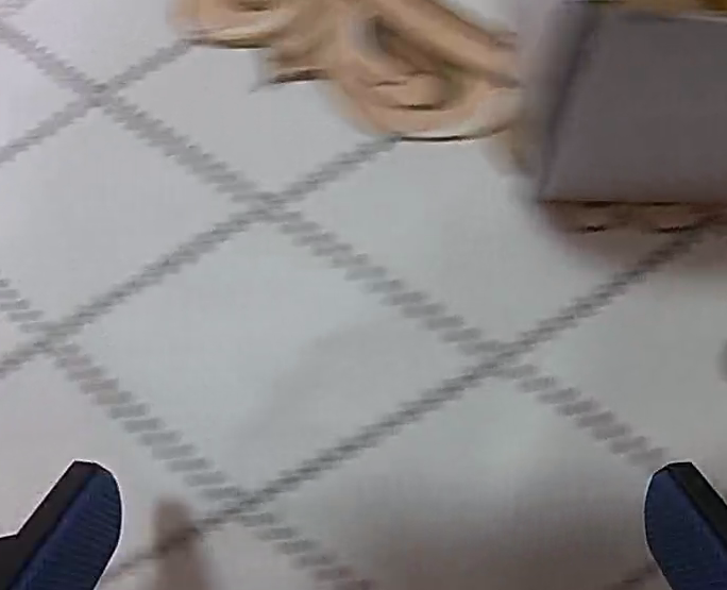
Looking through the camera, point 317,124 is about 6.2 in away.
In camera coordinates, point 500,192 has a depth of 5.8 in.
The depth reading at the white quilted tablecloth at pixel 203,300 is 5.8 in.
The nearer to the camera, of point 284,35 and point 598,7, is point 598,7.
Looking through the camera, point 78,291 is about 6.0 in away.
